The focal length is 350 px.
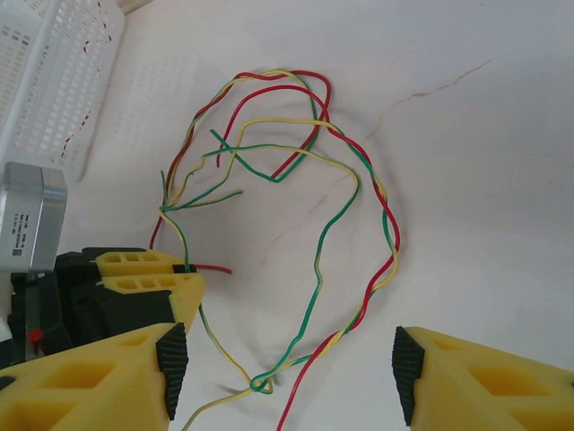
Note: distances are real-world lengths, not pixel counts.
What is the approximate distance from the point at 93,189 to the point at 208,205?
22.3 cm

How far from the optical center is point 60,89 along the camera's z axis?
43.6 cm

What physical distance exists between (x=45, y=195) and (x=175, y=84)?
29.2cm

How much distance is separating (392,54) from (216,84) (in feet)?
0.611

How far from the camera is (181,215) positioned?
1.114 feet

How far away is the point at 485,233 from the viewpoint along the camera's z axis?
0.191m

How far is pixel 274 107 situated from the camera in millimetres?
307

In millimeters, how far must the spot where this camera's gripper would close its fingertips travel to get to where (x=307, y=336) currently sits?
148

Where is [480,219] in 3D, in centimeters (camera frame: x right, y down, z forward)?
(10.8, 0.2, 19.4)

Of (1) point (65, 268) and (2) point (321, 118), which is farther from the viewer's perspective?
(2) point (321, 118)

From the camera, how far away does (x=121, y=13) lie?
52.2cm

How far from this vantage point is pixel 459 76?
0.728 feet

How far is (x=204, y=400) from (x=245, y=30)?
34.5 cm

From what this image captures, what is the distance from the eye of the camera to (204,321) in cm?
28.4

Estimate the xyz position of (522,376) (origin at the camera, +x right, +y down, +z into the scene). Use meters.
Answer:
(0.046, 0.031, 0.067)

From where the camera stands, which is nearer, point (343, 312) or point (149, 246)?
point (343, 312)

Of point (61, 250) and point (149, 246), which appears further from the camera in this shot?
point (61, 250)

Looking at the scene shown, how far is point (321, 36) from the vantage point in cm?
29.9

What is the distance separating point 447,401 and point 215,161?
0.296 meters

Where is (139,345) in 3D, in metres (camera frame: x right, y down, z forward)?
(-0.032, 0.029, 0.077)

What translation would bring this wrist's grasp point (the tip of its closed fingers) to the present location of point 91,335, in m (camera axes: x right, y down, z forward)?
(-0.097, 0.026, 0.079)

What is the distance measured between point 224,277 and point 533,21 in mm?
269

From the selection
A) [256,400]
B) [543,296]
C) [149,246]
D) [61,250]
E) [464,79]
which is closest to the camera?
[543,296]

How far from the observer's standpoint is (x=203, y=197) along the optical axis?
328 millimetres

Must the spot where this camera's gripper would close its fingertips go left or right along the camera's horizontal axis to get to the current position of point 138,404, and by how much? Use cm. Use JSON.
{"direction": "left", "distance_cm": 3.0}

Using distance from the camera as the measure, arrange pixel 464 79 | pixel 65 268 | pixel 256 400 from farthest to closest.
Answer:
pixel 256 400, pixel 464 79, pixel 65 268

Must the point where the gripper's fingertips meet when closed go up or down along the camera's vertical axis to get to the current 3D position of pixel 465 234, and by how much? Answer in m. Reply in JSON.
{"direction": "up", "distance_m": 0.023}
